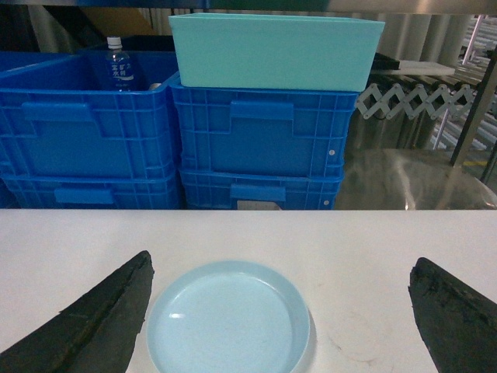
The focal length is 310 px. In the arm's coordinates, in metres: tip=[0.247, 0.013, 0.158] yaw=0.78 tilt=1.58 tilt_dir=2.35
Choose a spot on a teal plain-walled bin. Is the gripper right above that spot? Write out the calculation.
Teal plain-walled bin: pixel (276, 50)
Where the gripper would land: below the image
Offset right in the image ≈ 0.016 m
Offset up in the image ≈ 0.431 m
Image right, in the arm's axes = (cos(yaw), sin(yaw)) = (cos(0.78), sin(0.78)) = (0.711, 0.703)
Image up, in the arm's axes = (-sin(yaw), cos(yaw)) = (-0.703, 0.711)
Move = offset right · image right + offset up · image up = 0.016 · (0.711, 0.703) + 0.431 · (-0.703, 0.711) = (-0.292, 0.318) m
Target = tip + move = (0.247, 0.013) + (-0.292, 0.318) = (-0.045, 0.331) m
Length of the move = √((-0.292)² + 0.318²) = 0.432 m
Lined up (within 0.02 m)? 0.432 ≥ 0.02, so no
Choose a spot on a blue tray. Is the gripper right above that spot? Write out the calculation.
Blue tray: pixel (229, 318)
Where the gripper would land: below the image
Offset right in the image ≈ -0.040 m
Offset up in the image ≈ 0.172 m
Image right, in the arm's axes = (cos(yaw), sin(yaw)) = (cos(0.78), sin(0.78)) = (0.711, 0.703)
Image up, in the arm's axes = (-sin(yaw), cos(yaw)) = (-0.703, 0.711)
Move = offset right · image right + offset up · image up = -0.040 · (0.711, 0.703) + 0.172 · (-0.703, 0.711) = (-0.149, 0.094) m
Target = tip + move = (0.247, 0.013) + (-0.149, 0.094) = (0.098, 0.107) m
Length of the move = √((-0.149)² + 0.094²) = 0.176 m
Lined up (within 0.02 m)? 0.176 ≥ 0.02, so no
